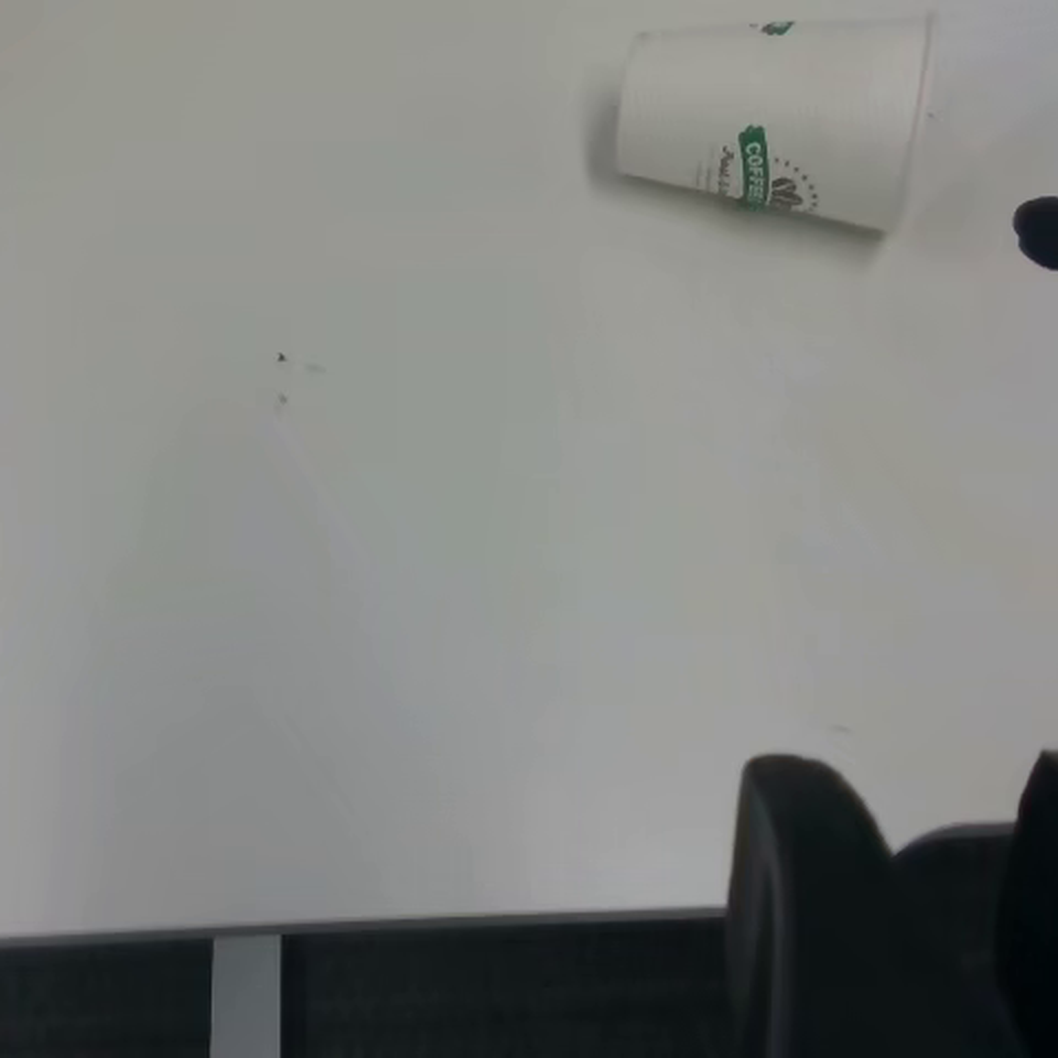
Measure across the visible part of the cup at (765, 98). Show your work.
Actual span: about 11.8 cm
Edge pixels: (624, 72), (914, 127)
Apparent span = sqrt((914 - 624)^2 + (127 - 72)^2) = 295 px
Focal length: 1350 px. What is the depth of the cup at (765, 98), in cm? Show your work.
Distance from the camera = focal length * actual span / apparent span = 1350 * 11.8 / 295 = 54.0 cm
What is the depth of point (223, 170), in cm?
60.6
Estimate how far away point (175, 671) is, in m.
0.496
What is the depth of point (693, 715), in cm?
48.7
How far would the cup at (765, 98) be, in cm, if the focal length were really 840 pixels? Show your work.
Distance from the camera = focal length * actual span / apparent span = 840 * 11.8 / 295 = 33.6 cm
